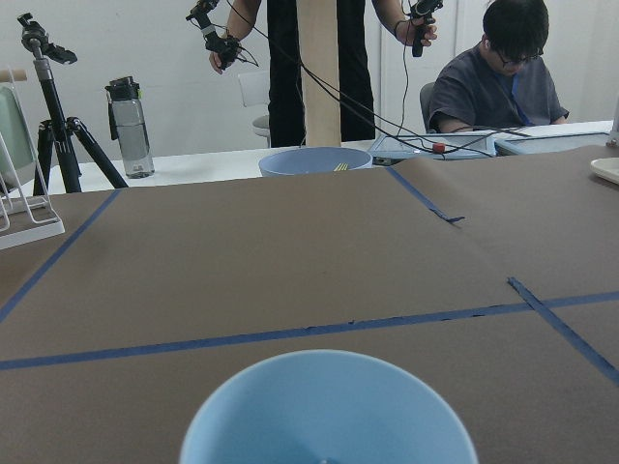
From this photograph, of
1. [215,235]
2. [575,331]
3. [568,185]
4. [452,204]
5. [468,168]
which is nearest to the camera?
[575,331]

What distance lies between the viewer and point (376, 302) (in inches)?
13.48

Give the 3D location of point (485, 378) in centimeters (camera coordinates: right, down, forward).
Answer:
(10.2, 8.4, 26.1)

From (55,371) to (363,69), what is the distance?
1.398 m

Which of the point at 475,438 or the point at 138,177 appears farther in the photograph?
the point at 138,177

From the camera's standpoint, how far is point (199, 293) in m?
0.369

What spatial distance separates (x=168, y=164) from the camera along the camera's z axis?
1.217 meters

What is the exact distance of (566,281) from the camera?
0.354 m

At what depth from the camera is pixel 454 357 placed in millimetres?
280

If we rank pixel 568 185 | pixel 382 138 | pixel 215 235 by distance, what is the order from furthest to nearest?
pixel 382 138
pixel 568 185
pixel 215 235

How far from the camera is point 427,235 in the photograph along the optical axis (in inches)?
17.72

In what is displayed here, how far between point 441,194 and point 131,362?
16.02 inches

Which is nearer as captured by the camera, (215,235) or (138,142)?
(215,235)

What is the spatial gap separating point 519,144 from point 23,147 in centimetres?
101.4

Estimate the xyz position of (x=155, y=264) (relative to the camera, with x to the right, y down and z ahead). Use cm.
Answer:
(-14.5, 2.8, 42.3)

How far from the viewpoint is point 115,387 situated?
0.271 m

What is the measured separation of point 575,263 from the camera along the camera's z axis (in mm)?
381

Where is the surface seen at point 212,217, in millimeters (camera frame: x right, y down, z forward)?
(-115, -21, 529)

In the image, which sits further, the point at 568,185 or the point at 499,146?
the point at 499,146

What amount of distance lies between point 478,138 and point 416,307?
3.059 ft

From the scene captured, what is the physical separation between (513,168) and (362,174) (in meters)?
0.215

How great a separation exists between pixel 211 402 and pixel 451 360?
0.156 m

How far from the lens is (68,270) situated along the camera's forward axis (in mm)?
419
